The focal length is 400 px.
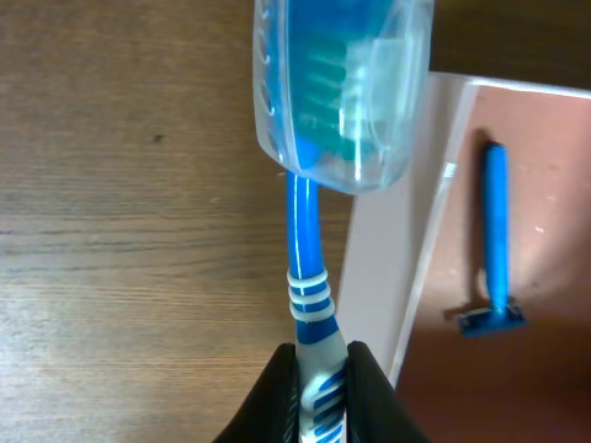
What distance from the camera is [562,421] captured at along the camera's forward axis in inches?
9.68

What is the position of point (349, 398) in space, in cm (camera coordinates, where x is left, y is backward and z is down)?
(-1.1, -8.0, 3.6)

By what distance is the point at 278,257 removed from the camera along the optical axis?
0.217 meters

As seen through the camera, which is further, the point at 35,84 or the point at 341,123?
the point at 35,84

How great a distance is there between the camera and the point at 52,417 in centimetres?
25.0

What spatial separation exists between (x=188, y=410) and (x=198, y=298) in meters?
0.083

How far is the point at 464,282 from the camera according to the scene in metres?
0.230

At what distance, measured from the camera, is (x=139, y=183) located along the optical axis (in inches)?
7.78

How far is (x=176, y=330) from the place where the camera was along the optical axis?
23.1cm

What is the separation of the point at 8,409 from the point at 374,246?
23.4cm

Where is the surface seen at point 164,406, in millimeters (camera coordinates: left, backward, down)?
(81, -253, 115)

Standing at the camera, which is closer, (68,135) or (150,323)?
(68,135)

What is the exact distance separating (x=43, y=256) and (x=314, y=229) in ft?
0.604

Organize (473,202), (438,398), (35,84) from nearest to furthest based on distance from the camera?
1. (35,84)
2. (473,202)
3. (438,398)

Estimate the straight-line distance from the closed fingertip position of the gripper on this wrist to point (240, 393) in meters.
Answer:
0.178

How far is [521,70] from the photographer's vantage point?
0.185 meters

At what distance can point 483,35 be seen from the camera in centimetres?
17.8

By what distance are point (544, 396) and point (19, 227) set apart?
33.4cm

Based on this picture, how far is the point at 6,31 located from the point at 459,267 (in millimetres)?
243

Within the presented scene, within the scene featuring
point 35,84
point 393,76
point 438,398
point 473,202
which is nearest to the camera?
point 393,76

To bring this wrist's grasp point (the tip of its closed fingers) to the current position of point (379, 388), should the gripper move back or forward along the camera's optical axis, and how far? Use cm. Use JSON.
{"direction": "back", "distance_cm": 2.6}

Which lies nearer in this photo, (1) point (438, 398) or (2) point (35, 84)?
(2) point (35, 84)

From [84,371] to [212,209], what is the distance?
4.98 inches

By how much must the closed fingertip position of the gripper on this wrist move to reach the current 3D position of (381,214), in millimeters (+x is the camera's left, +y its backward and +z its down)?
(-40, -117, -38)

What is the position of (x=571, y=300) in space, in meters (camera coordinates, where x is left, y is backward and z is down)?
(-0.176, -0.239, 0.051)

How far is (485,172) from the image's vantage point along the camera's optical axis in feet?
0.660

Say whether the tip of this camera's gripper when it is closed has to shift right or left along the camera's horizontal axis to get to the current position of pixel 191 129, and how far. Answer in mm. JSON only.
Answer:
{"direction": "left", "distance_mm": 54}
